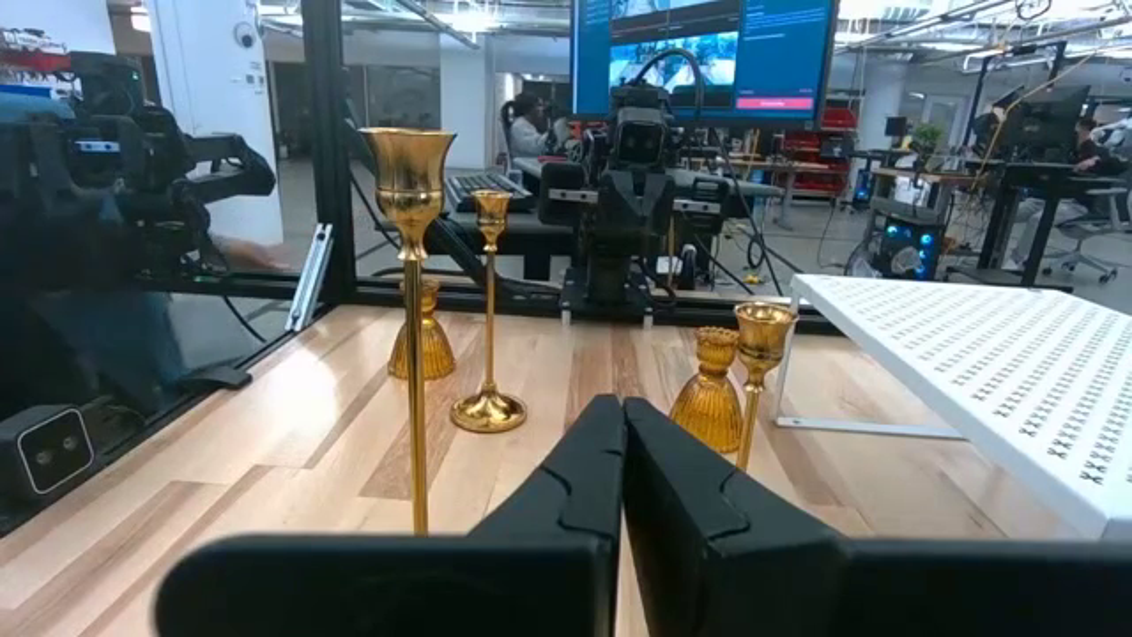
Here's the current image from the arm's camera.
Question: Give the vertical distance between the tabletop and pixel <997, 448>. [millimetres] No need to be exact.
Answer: 127

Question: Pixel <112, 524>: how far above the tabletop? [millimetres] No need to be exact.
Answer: 0

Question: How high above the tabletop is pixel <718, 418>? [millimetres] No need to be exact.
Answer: 25

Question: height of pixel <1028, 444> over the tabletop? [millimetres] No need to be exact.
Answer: 133

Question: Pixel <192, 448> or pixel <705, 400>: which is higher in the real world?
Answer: pixel <705, 400>

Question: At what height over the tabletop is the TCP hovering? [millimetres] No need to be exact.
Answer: 189

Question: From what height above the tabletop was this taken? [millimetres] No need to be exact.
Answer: 239

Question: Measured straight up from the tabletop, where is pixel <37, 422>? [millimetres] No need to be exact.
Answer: 51

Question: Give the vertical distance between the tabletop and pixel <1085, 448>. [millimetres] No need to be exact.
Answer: 133

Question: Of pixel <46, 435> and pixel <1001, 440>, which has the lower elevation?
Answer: pixel <46, 435>

